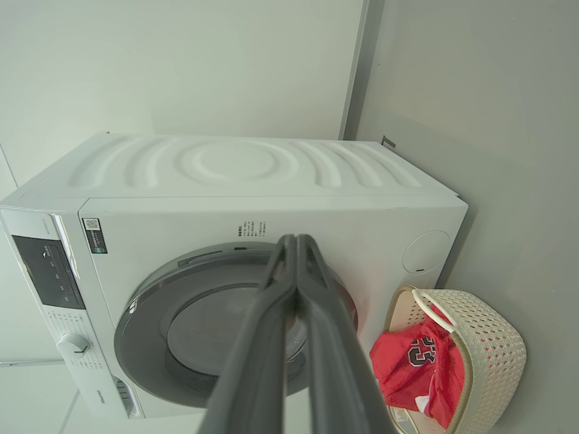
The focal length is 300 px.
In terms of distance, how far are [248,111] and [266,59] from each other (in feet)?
0.53

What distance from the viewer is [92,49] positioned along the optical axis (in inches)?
33.69

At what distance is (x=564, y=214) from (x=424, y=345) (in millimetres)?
352

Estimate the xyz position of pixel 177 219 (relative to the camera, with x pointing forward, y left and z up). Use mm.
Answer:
(481, 183, -3)

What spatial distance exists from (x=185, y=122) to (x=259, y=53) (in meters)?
0.32

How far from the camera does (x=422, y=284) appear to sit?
2.029 ft

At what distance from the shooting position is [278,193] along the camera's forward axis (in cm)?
56.1

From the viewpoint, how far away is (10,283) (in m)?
1.16

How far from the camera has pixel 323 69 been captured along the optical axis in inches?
38.66

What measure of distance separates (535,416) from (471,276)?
0.26m

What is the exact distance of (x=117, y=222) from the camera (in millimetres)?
469

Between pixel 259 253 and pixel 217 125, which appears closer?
pixel 259 253

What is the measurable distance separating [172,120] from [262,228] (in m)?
0.66

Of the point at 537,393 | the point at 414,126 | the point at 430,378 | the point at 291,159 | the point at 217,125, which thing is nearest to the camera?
the point at 537,393

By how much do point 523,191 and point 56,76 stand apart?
120.5 cm

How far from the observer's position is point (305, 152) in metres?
0.83

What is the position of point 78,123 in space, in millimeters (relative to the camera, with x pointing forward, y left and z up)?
(940, 666, 297)

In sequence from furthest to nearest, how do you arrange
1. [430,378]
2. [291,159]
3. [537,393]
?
[291,159] → [430,378] → [537,393]

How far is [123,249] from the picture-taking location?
494mm

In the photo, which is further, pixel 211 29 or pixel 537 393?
pixel 211 29

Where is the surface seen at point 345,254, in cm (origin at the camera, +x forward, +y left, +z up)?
(55.9, -10.6, -7.1)

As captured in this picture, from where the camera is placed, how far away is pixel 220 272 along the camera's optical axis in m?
0.51

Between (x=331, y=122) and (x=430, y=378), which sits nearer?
(x=430, y=378)
